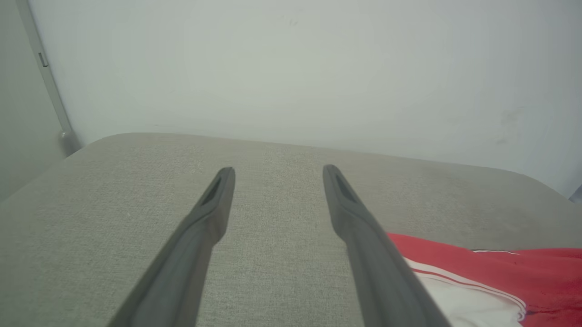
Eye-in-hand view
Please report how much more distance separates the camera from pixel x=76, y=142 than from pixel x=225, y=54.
0.137 m
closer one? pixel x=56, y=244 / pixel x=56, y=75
pixel x=56, y=244
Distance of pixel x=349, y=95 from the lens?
0.649 m
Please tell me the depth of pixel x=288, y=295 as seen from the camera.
0.222 m
